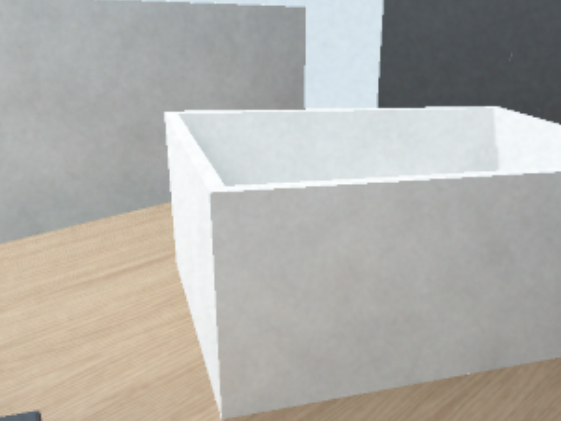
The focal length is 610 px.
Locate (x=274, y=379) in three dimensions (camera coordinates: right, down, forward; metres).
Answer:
(-0.004, 0.122, 0.436)

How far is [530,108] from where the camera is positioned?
3.408 feet

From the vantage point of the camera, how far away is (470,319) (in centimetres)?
46.6

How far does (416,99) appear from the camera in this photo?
1199 millimetres

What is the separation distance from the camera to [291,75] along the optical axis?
3.954ft

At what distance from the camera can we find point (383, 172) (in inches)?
28.69

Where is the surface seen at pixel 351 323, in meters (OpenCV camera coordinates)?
(0.052, 0.082, 0.438)

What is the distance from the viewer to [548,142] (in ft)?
2.106

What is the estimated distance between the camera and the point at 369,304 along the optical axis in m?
0.437

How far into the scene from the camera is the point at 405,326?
0.452 m

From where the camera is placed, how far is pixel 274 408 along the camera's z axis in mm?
444

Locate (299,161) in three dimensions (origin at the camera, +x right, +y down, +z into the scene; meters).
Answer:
(0.023, -0.055, 0.699)

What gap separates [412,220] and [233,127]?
0.977ft
